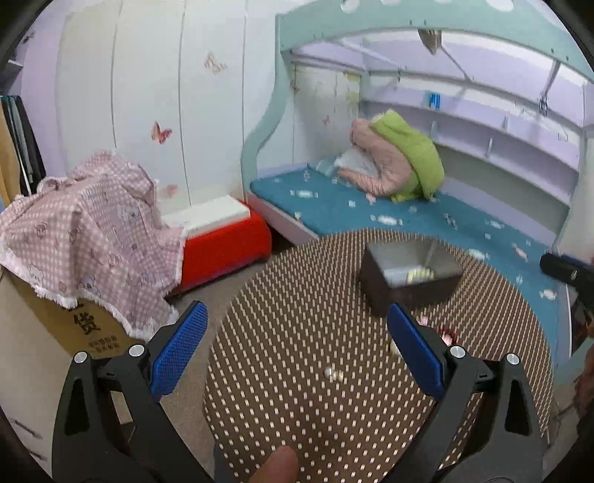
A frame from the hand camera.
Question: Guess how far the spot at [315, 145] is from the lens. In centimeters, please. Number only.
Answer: 170.8

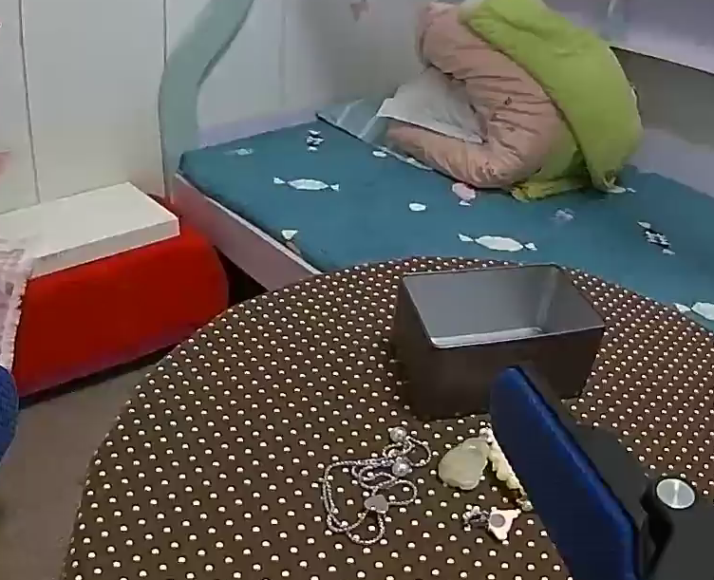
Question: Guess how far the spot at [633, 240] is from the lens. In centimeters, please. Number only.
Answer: 131.2

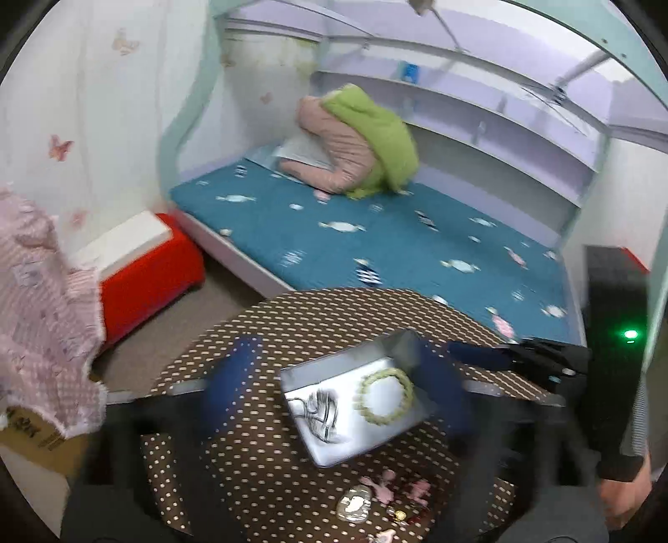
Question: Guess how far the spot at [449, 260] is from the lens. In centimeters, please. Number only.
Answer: 96.6

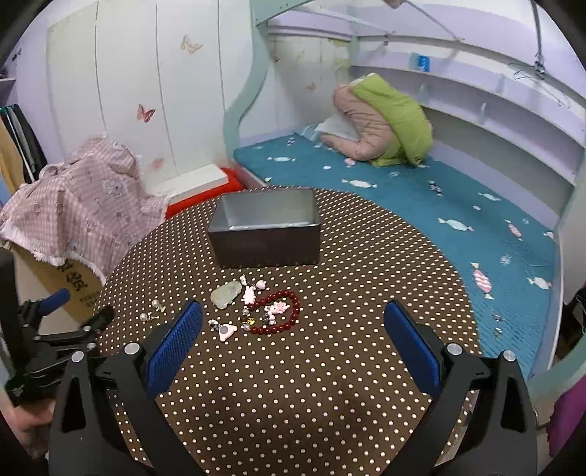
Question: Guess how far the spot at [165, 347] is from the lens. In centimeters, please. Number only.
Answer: 6.8

